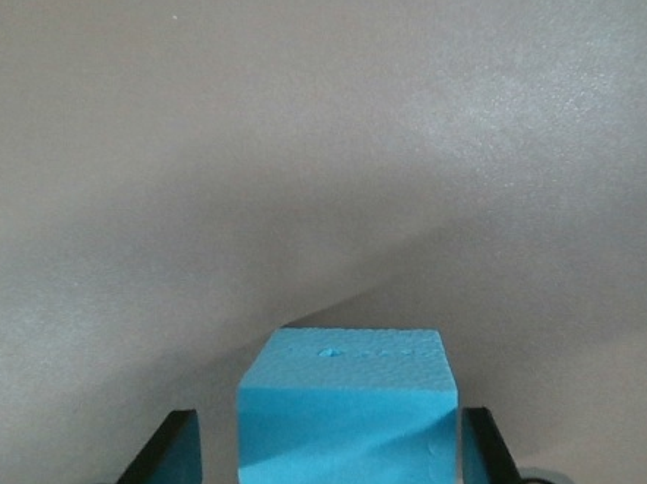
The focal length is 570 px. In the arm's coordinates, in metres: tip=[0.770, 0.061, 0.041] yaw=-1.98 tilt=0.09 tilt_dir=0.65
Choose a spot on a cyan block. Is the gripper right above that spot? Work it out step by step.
Cyan block: pixel (346, 413)
Where the gripper would land: (330, 424)
Gap right in the picture ≈ 0.006 m
Gap up in the picture ≈ 0.007 m
Picture right, in the arm's axes = (cos(yaw), sin(yaw)) = (cos(-1.98), sin(-1.98)) = (-0.398, -0.917)
Picture up, in the arm's axes = (-sin(yaw), cos(yaw)) = (0.917, -0.398)
Move = gap right · picture right + gap up · picture up = 0.006 · (-0.398, -0.917) + 0.007 · (0.917, -0.398) = (0.004, -0.008) m
Goal = tip + move = (0.770, 0.061) + (0.004, -0.008) = (0.774, 0.053) m
Length of the move = √(0.004² + (-0.008)²) = 0.009 m
Lined up (within 0.02 m)? 0.009 < 0.02, so yes
